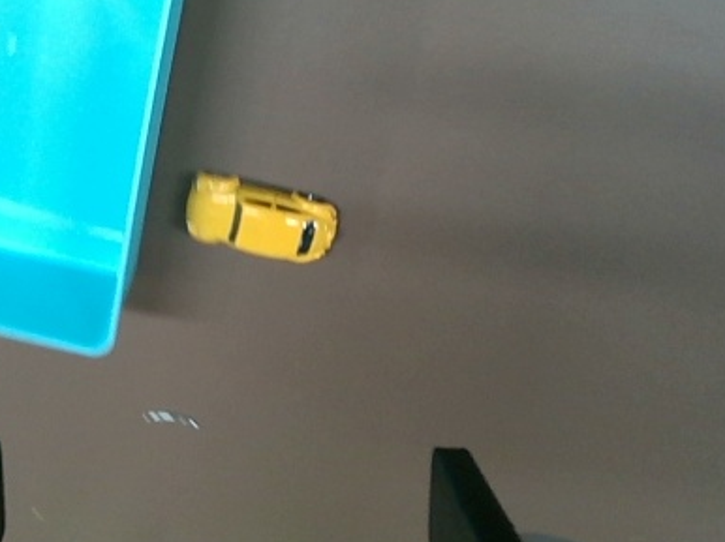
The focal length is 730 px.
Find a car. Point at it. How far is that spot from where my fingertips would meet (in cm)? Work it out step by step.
Where the fingertips would meet: pixel (217, 487), depth ≈ 16.4 cm
Car: pixel (262, 222), depth ≈ 50.0 cm
Ahead = object depth − fingertip depth = 50.0 − 16.4 = 33.6 cm
Right of the fingertips ≈ 1.0 cm
Down from the fingertips ≈ -5.6 cm
Total distance = √(ahead² + right² + down²) = √(33.6² + 1.0² + (-5.6)²) = 34.1 cm
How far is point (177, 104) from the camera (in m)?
0.504
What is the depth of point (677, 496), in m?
0.592
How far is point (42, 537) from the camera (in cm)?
64.3
